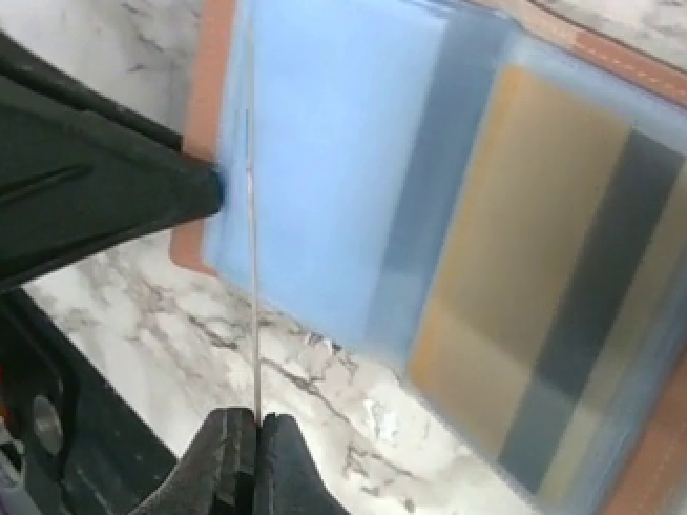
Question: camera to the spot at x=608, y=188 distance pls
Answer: about 18.4 cm

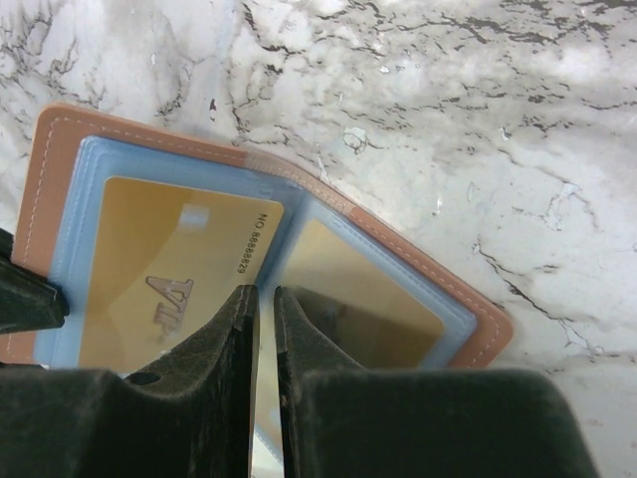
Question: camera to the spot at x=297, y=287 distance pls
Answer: about 14.3 cm

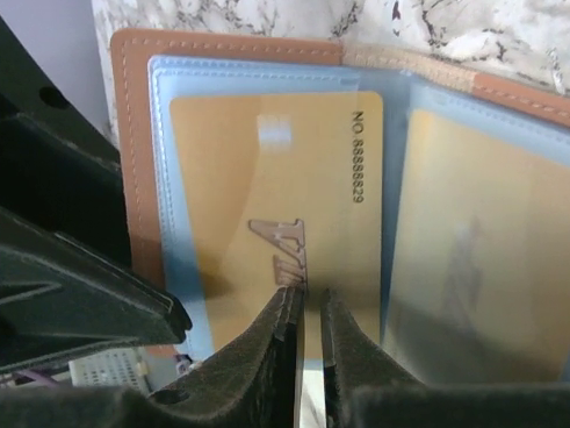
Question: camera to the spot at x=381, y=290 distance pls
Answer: about 14.5 cm

